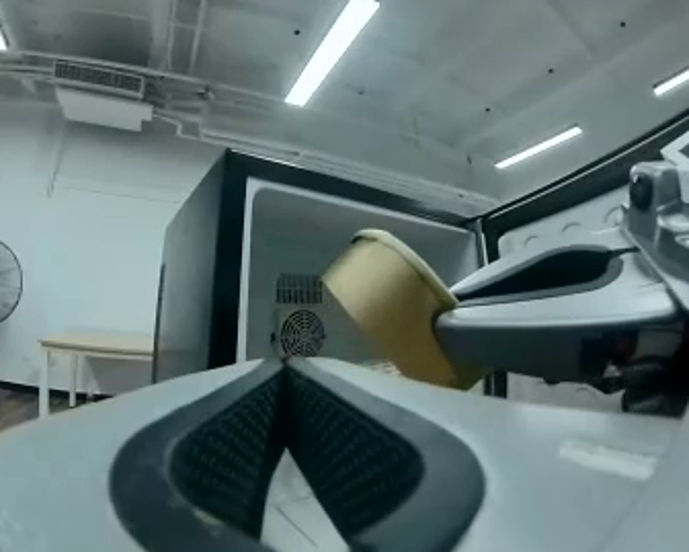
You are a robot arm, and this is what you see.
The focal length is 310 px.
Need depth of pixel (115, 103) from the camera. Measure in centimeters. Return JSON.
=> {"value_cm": 200.3}
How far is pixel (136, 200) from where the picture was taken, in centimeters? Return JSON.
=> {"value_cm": 269.5}
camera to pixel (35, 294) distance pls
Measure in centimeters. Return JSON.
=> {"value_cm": 212.0}
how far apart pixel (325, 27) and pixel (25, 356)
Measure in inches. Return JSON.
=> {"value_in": 172.3}
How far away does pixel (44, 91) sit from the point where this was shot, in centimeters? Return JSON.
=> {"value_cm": 195.1}
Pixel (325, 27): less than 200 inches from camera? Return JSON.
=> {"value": true}
